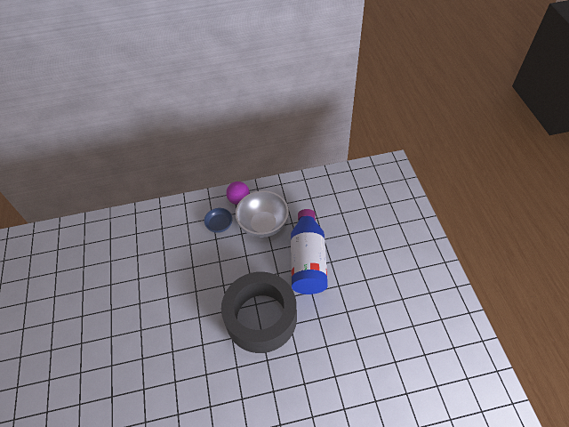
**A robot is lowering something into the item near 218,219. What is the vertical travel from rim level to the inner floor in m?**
0.011

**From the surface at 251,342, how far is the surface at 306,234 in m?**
0.193

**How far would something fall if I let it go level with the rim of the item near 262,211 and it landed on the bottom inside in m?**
0.032

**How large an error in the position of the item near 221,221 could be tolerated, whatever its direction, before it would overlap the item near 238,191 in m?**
0.016

